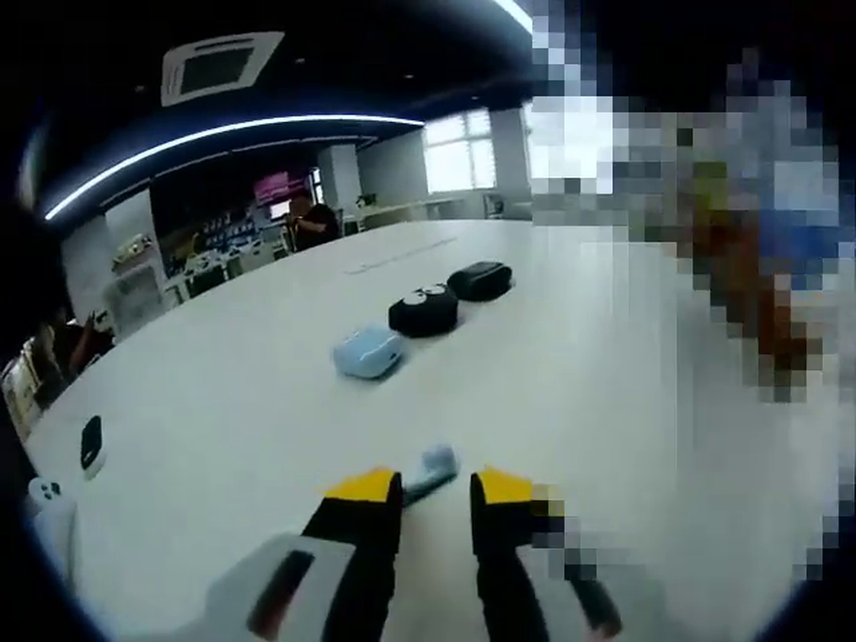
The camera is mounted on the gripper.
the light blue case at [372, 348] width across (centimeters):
5.2
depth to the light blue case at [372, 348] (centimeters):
20.3
